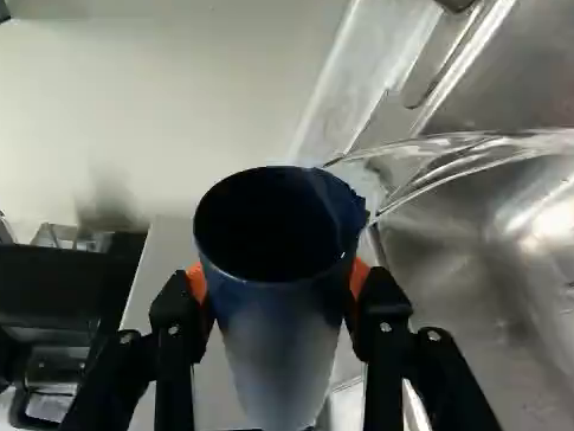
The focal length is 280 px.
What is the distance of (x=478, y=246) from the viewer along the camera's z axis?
40.8cm

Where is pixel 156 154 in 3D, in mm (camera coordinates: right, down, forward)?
(-247, -116, 525)

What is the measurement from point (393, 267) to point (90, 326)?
45.2 cm

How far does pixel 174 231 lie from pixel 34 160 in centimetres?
29.4

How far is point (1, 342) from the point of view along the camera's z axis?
0.462m

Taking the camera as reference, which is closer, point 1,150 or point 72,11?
point 72,11

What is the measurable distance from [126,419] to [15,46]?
1.703 ft

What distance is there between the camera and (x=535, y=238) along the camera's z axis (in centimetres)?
38.3

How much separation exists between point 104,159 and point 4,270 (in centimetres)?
23.9

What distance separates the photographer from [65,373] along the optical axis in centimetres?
49.5

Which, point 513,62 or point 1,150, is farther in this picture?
point 1,150

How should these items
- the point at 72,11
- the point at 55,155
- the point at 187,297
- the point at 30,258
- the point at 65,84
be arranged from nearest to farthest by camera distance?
the point at 187,297 < the point at 72,11 < the point at 65,84 < the point at 30,258 < the point at 55,155

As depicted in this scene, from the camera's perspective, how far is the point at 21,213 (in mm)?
616

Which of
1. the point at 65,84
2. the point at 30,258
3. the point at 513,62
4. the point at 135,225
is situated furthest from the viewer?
the point at 135,225

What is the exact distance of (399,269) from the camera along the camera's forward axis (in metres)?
0.371

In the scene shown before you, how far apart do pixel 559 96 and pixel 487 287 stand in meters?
0.232

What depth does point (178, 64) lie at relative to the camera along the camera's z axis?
40.8cm

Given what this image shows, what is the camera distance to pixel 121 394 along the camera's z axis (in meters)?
0.108

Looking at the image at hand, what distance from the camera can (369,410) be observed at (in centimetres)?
9.7

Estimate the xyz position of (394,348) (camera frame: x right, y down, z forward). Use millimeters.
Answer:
(43, 54, 118)

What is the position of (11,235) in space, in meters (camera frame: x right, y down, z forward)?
(-0.550, 0.039, 0.542)

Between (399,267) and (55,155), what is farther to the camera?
(55,155)

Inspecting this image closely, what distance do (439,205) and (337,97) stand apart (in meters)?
0.220
